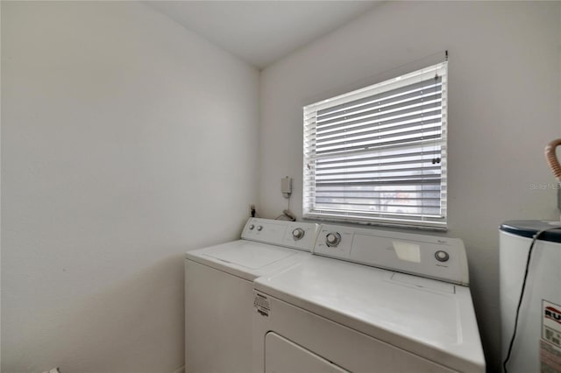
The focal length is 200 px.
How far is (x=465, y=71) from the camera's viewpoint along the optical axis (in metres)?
1.07

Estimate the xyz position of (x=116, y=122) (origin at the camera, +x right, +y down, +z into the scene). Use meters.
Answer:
(-0.95, -0.37, 1.18)

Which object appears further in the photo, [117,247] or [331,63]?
[331,63]

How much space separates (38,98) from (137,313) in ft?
4.14

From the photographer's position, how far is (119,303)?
1186mm

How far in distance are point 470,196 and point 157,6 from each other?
2.18 meters

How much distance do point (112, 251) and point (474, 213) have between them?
197 centimetres

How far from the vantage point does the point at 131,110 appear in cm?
124

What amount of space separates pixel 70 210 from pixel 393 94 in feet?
6.42

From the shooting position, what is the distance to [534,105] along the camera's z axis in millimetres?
921

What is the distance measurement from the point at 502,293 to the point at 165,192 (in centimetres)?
177

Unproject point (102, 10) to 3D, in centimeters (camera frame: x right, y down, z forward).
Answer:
(-99, -98, 113)

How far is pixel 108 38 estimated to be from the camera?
3.79 ft

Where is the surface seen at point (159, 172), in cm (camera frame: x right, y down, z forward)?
(-80, -10, 136)

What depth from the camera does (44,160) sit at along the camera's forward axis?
0.97 meters

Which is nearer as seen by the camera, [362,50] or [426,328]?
[426,328]

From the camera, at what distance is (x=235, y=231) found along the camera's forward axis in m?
1.83

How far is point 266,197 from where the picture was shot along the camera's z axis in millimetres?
1981

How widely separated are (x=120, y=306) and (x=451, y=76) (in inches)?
89.5

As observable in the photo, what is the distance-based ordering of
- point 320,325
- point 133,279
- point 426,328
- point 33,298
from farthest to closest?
point 133,279
point 33,298
point 320,325
point 426,328

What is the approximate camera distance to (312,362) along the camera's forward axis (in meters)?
0.72

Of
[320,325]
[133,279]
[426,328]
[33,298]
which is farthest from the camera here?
[133,279]

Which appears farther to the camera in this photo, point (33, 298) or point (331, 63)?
point (331, 63)
